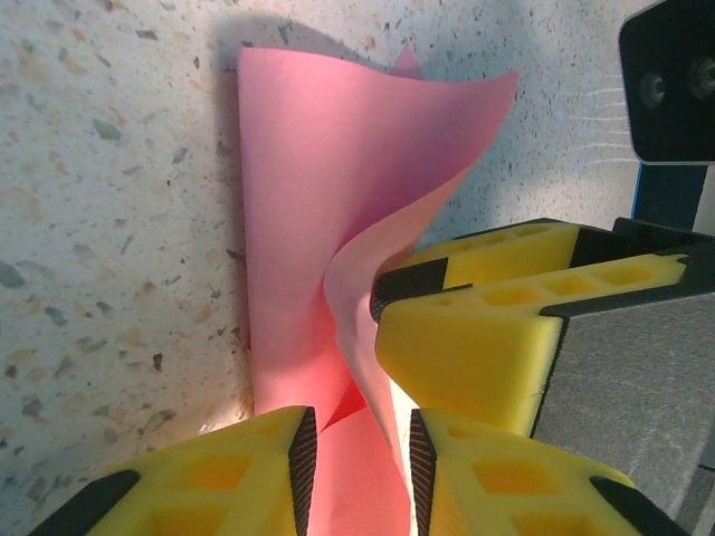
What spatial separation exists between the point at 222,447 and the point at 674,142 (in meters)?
0.136

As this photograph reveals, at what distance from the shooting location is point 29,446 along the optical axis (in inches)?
2.70

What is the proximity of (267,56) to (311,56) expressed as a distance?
0.035 feet

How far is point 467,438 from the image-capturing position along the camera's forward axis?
73 millimetres

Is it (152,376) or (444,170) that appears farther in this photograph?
(444,170)

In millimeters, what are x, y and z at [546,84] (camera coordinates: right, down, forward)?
(97, -94, 222)

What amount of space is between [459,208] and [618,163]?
31.5 centimetres

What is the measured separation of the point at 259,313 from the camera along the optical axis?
0.320ft

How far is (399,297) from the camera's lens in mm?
127

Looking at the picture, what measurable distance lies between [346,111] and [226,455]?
78 mm

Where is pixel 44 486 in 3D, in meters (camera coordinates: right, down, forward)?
(-0.052, 0.036, 0.071)

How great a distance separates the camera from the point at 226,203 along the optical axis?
0.292ft

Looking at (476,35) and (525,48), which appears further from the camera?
(525,48)

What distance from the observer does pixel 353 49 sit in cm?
11.0

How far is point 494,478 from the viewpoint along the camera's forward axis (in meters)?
0.068

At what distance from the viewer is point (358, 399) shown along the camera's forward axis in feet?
0.422

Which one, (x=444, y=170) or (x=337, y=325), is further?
(x=444, y=170)

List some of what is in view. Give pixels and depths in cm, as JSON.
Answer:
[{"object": "paper", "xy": [280, 168], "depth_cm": 9.4}]
